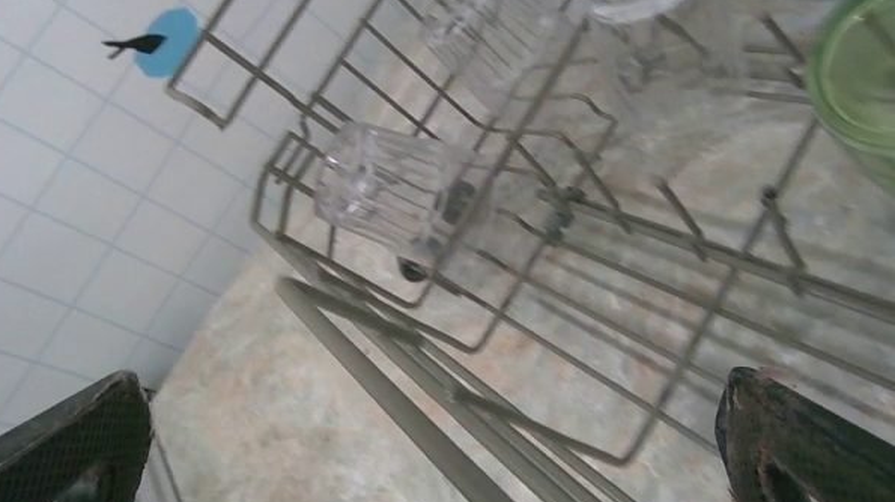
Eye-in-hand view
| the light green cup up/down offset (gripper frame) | 0.7 inches up. |
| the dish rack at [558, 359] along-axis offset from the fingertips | 7.8 inches. |
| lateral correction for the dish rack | 3.1 inches to the right. |
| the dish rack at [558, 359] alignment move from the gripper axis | 3.1 inches to the right / 6.7 inches down. |
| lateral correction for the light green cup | Right. |
